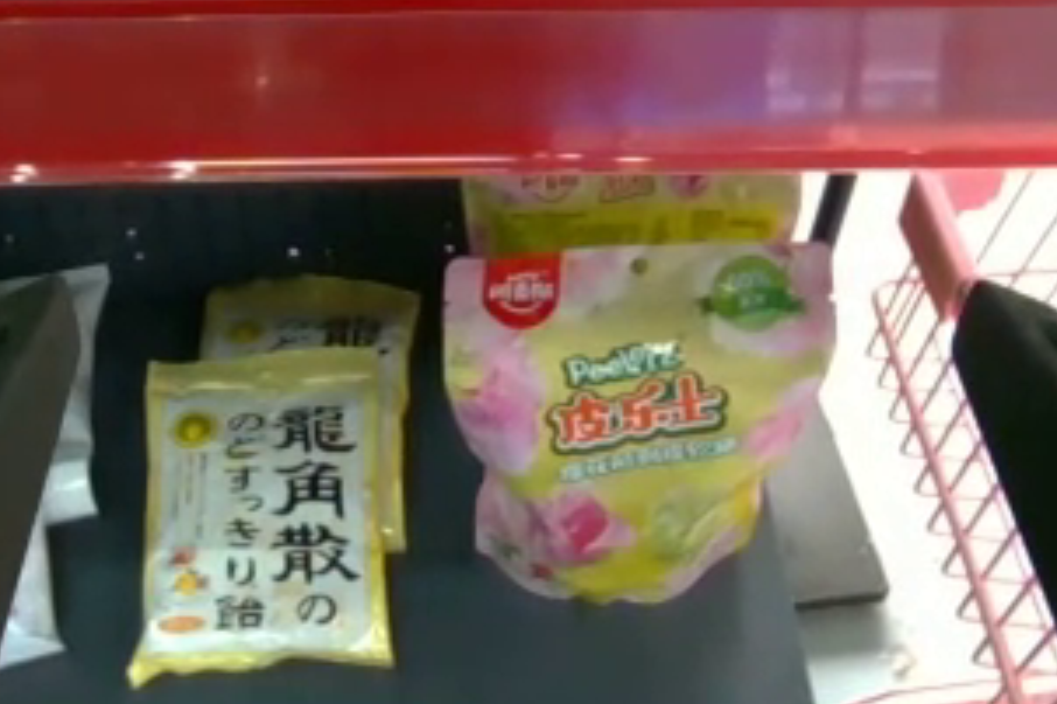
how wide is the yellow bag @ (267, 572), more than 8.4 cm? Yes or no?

Yes.

